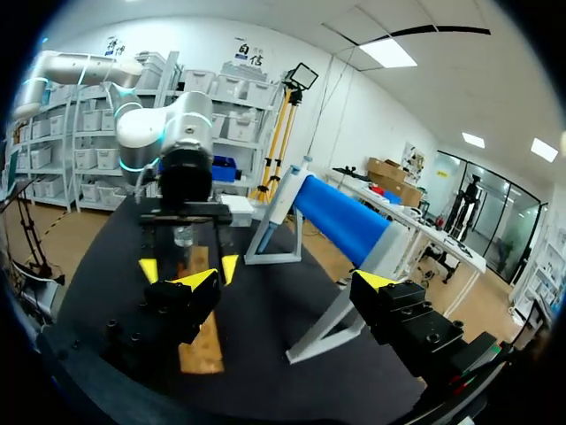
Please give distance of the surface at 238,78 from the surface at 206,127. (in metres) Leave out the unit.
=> 1.65
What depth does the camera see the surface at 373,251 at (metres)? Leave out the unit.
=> 0.19
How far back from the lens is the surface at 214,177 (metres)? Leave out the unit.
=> 1.73
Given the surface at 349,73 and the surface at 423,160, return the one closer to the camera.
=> surface at 349,73
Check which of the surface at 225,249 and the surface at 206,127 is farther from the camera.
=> surface at 206,127
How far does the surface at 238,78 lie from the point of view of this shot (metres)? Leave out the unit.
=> 1.46
